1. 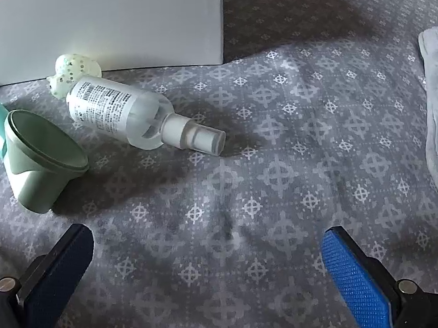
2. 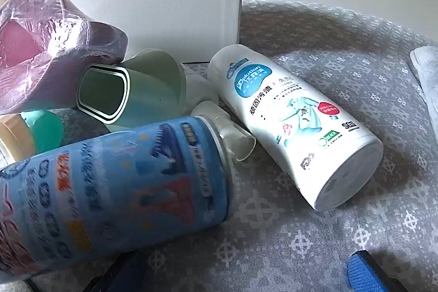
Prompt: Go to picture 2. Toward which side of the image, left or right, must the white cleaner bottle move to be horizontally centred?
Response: left

